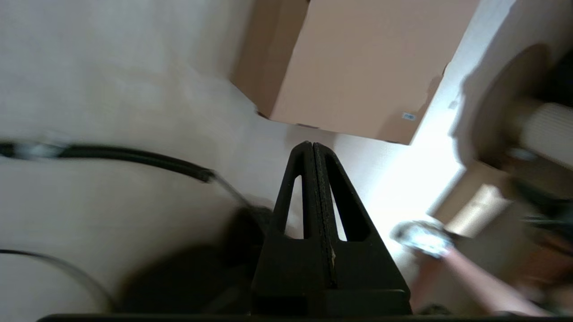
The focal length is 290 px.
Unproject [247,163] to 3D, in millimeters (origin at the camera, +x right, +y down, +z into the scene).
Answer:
(-74, -2, 544)

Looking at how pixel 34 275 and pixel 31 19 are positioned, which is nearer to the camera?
pixel 31 19

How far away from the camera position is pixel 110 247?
0.477 meters

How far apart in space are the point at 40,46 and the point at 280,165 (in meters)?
0.399

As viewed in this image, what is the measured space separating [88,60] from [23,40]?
0.057 m

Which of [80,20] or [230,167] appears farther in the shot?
[230,167]

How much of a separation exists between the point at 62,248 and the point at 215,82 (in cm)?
34.0

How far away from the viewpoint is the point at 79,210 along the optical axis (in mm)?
416

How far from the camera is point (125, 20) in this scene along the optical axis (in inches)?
13.38

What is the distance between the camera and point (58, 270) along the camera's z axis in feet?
1.472

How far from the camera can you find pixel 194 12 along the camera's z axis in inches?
14.64

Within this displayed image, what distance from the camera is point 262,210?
614 millimetres

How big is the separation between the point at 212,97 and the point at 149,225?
246 millimetres

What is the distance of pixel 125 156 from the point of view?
1.334ft

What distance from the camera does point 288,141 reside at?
0.567m

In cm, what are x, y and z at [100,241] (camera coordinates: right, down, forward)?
(-29.9, 12.2, 46.1)

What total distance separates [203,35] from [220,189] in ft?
0.876

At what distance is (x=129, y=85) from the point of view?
1.236 feet

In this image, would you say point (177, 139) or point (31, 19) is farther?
point (177, 139)

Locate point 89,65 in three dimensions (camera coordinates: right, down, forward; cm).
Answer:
(-23.6, -11.8, 34.4)

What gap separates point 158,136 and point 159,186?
0.090m
